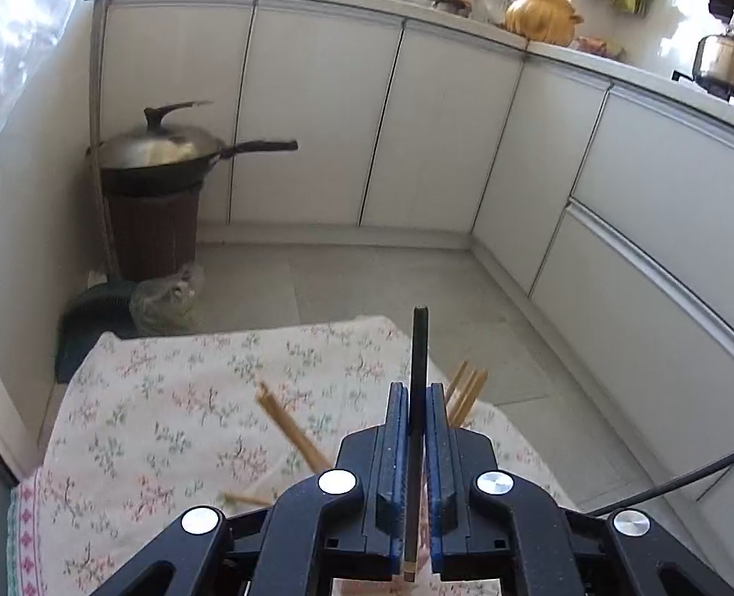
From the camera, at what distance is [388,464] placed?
0.090 m

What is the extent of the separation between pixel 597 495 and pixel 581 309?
46.7 cm

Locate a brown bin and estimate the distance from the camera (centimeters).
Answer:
(153, 231), 93.2 centimeters

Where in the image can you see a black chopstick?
[420,366]

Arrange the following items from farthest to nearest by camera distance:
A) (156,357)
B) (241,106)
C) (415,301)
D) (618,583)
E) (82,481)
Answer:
(415,301), (241,106), (156,357), (82,481), (618,583)

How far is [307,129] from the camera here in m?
1.160

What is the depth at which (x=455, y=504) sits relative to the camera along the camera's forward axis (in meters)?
0.079

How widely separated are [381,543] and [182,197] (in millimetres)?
996

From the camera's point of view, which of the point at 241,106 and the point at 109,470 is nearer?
the point at 109,470

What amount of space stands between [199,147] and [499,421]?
81.8cm

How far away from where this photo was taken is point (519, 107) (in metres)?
1.207

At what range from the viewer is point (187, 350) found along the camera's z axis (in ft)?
1.853

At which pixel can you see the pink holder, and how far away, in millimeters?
(374,588), 355 millimeters

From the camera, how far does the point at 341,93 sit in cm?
111.8

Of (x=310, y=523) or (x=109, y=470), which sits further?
(x=109, y=470)

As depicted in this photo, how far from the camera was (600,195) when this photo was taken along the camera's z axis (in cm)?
92.3

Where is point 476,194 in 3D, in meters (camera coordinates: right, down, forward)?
(0.368, -0.354, 1.428)

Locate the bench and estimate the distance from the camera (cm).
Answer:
(178,437), 45.3 cm

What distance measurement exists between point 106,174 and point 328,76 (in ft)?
2.078

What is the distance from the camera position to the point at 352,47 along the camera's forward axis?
104.5cm

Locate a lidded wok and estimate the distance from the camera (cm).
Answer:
(164, 153), 82.6 cm

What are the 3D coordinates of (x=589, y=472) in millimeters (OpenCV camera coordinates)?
(478, 391, 819)
